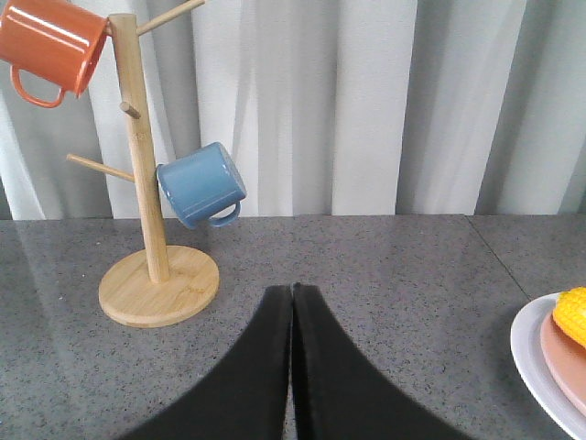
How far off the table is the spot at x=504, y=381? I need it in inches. 0.0 inches
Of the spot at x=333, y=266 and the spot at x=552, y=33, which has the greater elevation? the spot at x=552, y=33
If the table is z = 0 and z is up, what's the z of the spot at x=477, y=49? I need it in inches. 9.5 inches
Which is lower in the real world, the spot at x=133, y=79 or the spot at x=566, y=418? the spot at x=566, y=418
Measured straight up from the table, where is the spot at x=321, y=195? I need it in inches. 1.0 inches
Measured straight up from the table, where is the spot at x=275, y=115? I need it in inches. 6.0 inches
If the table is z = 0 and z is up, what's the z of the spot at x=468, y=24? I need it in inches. 10.6 inches
